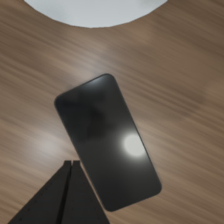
Q: How much distance separates the camera from the phone at [108, 143], in centimetres? No need to be exact.
A: 17
Q: Please report the distance between the lens and the spot at pixel [165, 103]. [centimetres] No need to be exact.
A: 18
Q: How much distance separates the camera from the spot at pixel [28, 20], in centimetres? No need to be exact.
A: 15
Q: So how far is the phone at [108, 143] from the spot at pixel [101, 51], in centimetres? No need to be exact.
A: 10
Q: Could you tell me how far apart the spot at pixel [143, 127] and the spot at pixel [125, 157] really are, in centimetres? No need to be exact.
A: 4
